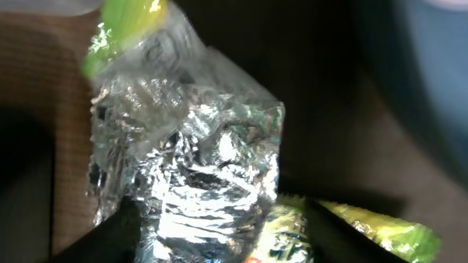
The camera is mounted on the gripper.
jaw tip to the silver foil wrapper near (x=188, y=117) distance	4 cm
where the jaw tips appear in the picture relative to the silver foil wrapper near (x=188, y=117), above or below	below
